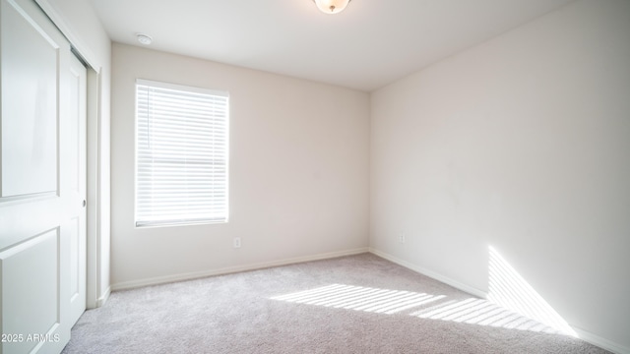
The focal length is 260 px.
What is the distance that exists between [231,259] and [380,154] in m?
2.60

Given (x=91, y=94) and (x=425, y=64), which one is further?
(x=425, y=64)

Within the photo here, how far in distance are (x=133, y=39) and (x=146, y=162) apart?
1.27 m

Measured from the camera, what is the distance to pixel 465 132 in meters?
2.80

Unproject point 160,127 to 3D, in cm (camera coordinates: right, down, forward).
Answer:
(-174, -56, 289)

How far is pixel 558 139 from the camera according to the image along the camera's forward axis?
2.09m

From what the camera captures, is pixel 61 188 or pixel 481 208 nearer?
pixel 61 188

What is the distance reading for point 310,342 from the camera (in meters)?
1.85

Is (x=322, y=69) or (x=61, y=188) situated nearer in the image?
(x=61, y=188)

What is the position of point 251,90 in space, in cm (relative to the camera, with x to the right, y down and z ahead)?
(-82, -112, 332)

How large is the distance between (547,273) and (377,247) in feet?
6.95

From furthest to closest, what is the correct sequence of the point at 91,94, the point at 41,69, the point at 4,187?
the point at 91,94
the point at 41,69
the point at 4,187

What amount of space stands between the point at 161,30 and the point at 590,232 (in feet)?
13.2

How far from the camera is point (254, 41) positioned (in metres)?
2.66

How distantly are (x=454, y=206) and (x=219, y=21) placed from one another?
3066mm

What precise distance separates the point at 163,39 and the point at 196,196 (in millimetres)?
1701

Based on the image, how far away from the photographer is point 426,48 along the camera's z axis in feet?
9.08

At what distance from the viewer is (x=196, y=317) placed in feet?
7.14

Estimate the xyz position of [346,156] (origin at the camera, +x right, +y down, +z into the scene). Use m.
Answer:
(0.50, -0.32, 4.02)

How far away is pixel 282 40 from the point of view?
8.66 ft

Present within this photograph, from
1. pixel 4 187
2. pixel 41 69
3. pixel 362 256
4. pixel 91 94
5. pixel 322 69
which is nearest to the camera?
pixel 4 187

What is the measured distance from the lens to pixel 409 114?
3.46 m

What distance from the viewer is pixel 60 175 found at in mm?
1642
